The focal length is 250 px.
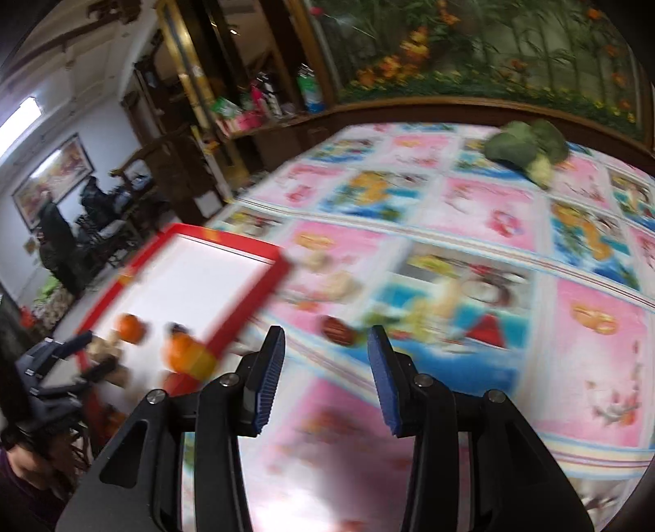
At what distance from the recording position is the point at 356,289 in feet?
0.681

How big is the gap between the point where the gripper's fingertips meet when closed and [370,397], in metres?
0.051

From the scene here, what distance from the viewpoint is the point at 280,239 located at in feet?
0.981

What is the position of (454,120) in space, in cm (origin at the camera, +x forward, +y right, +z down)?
(87.3, 58.2, -67.0)

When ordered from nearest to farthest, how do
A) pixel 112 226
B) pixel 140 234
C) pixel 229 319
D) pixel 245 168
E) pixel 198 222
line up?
pixel 229 319 → pixel 198 222 → pixel 245 168 → pixel 112 226 → pixel 140 234

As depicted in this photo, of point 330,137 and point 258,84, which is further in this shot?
point 258,84

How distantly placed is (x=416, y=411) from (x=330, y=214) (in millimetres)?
265

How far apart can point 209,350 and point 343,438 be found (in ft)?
0.396

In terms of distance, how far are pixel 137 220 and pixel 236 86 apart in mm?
2494

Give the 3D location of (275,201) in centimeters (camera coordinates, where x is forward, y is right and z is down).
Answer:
(37.5, -7.5, -10.5)

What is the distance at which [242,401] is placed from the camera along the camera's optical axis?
65 mm

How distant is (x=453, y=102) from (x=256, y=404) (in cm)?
121.9

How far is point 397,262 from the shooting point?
21.5 centimetres

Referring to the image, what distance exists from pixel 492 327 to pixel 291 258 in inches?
7.86

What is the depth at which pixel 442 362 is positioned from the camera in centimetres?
14.0

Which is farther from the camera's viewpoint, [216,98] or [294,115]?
[216,98]

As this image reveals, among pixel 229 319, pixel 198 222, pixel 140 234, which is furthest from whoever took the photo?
pixel 140 234

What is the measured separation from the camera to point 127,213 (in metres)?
2.601

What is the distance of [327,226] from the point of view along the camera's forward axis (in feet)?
0.940

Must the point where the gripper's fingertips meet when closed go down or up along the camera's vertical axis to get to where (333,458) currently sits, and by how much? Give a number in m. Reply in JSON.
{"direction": "down", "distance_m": 0.072}

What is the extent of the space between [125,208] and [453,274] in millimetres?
3777

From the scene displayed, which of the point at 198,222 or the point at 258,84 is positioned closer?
the point at 198,222

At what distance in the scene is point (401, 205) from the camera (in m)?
0.277

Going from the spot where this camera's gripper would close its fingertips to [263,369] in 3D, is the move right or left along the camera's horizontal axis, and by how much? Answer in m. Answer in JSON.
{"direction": "left", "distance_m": 0.022}

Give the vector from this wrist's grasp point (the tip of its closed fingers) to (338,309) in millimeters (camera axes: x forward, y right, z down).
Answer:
(69, 10, -5)

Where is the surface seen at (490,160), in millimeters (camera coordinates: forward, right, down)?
(305, 260, -172)

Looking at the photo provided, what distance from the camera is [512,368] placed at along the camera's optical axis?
0.117 meters
